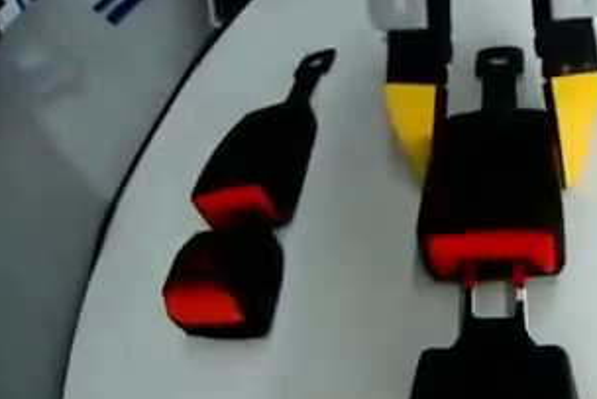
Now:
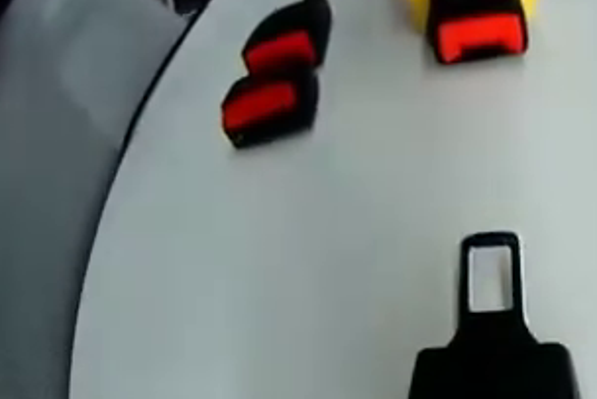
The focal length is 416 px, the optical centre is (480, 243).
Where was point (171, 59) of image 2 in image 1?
[152, 137]
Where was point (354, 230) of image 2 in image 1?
out of view
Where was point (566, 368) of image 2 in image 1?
on the gripper
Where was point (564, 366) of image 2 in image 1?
on the gripper
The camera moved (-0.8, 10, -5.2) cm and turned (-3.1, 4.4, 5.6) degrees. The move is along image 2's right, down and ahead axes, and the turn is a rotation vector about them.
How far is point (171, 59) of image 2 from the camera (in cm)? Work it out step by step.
Same point in image 1: (152, 137)
Lens distortion: too large to triangulate
Depth by eye ≈ 28.4 cm
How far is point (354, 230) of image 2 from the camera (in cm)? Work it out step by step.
Same point in image 1: out of view, so can't triangulate
Depth by eye ≈ 16.9 cm
